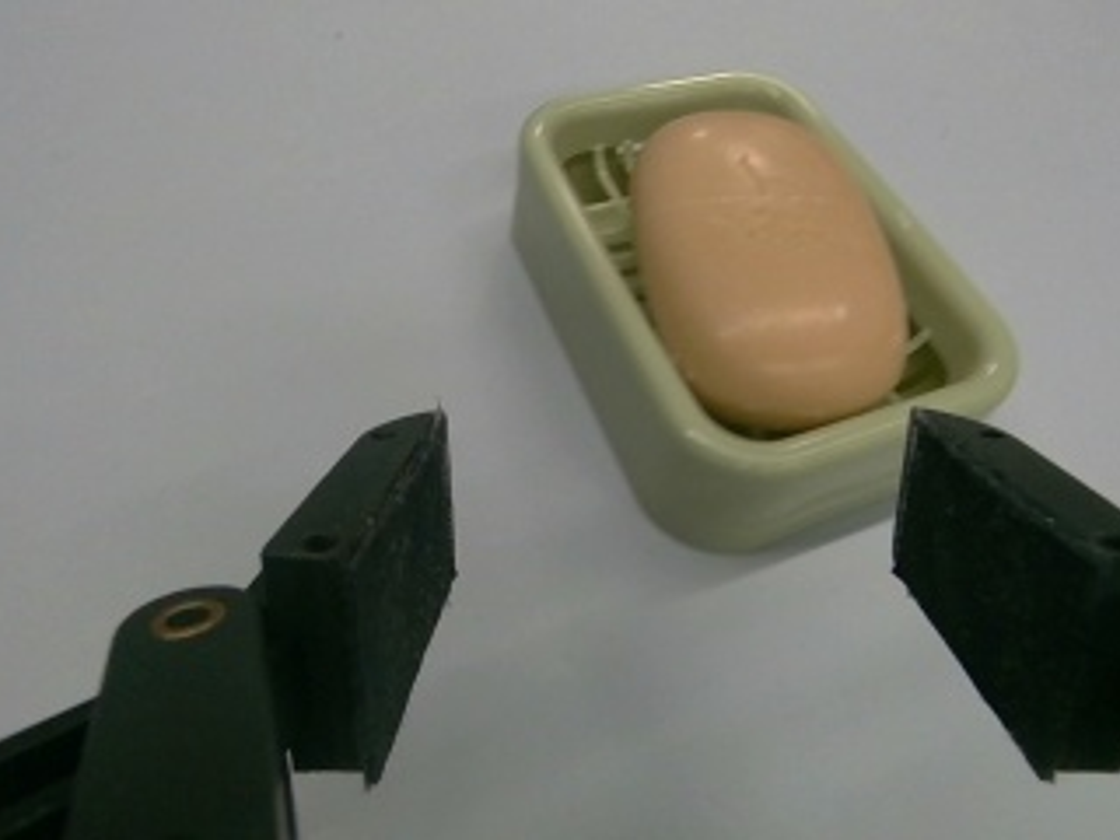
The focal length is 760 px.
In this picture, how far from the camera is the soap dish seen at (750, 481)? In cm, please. 14.5 cm
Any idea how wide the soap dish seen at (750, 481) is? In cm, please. 8.9 cm
